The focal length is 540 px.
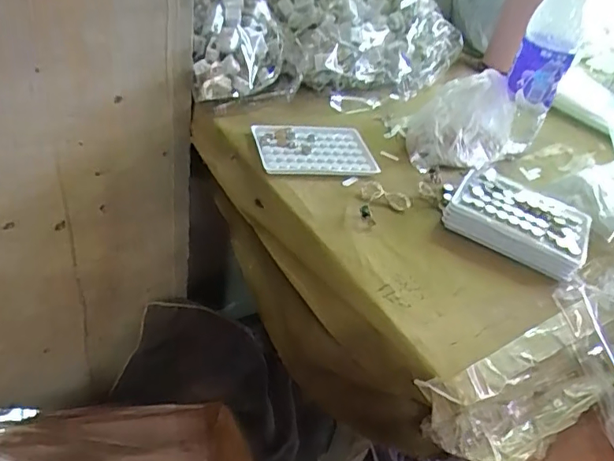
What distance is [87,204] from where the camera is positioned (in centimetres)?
65.4

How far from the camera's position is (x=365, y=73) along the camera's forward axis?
72.6 cm

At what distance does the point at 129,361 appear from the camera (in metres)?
0.810

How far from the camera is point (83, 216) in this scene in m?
0.661

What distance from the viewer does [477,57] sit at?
3.188 ft

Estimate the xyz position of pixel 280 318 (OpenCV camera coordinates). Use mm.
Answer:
(-29, 99, 603)

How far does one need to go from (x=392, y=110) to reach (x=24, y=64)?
1.427 ft

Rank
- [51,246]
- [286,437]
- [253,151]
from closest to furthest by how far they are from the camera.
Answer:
1. [253,151]
2. [51,246]
3. [286,437]

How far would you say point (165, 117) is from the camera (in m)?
0.644

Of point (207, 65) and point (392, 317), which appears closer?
point (392, 317)

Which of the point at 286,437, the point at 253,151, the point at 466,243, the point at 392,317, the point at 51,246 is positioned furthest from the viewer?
the point at 286,437

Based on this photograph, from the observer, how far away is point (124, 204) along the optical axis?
0.682 metres

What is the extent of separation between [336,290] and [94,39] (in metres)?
0.305

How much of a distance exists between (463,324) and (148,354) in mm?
536

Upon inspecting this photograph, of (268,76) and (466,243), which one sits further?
(268,76)

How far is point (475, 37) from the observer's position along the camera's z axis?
0.960 meters

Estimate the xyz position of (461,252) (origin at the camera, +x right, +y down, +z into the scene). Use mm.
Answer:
(149, 22, 517)

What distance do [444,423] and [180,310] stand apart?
0.523m

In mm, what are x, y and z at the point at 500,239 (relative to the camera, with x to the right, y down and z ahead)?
(185, 9, 514)

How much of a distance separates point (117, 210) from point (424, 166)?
0.387 meters

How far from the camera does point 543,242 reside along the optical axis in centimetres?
50.3

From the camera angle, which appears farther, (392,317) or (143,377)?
(143,377)

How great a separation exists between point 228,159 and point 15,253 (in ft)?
0.929
